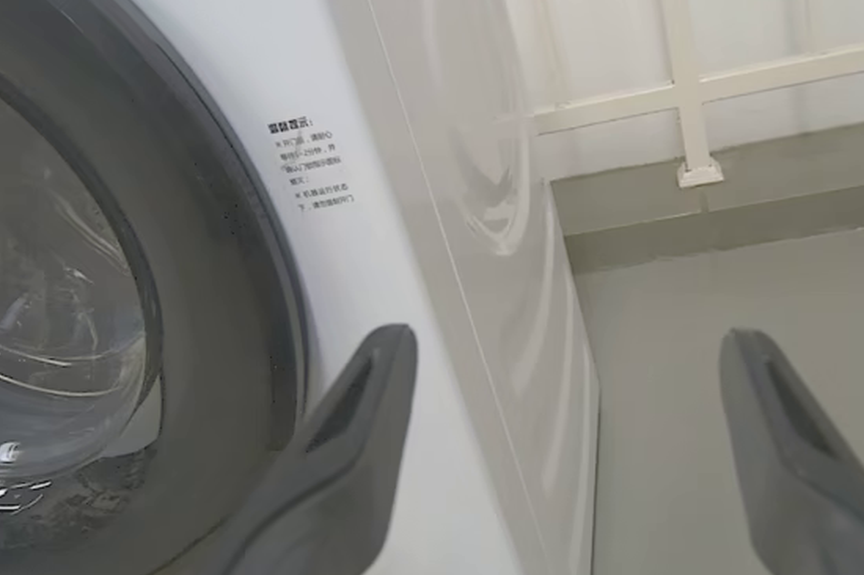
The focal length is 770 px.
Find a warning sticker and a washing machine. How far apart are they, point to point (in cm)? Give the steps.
Warning sticker: at (305, 143), depth ≈ 37.2 cm
Washing machine: at (33, 96), depth ≈ 36.9 cm
Difference across the image ≈ 13.3 cm
Depth difference = 37.2 − 36.9 = 0.3 cm
Distance = √(difference across the image² + depth difference²) = √(13.3² + 0.3²) = 13.3 cm
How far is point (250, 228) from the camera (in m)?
0.373
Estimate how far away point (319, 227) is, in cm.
39.2
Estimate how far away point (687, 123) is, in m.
1.279
